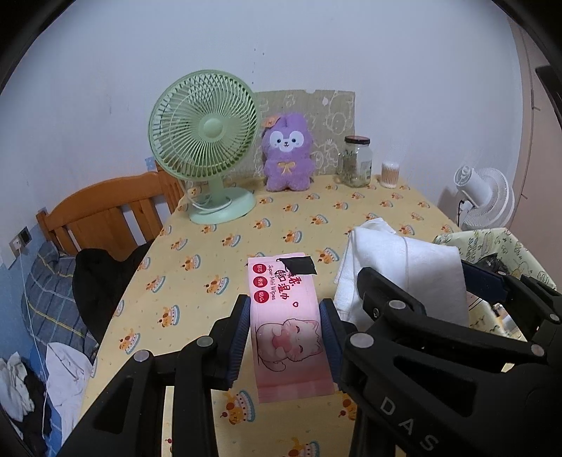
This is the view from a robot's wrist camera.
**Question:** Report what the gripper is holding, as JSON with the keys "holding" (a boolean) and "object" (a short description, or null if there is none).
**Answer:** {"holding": true, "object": "pink package with a cartoon picture on it"}

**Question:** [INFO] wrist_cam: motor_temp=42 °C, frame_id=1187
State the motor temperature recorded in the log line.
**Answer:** The motor temperature recorded is 42 °C.

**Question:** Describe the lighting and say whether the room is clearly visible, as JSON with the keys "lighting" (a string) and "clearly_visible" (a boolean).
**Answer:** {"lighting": "bright indoor light", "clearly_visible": true}

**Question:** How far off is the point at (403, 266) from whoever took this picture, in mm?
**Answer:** 109

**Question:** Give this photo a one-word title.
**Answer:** Tabletop

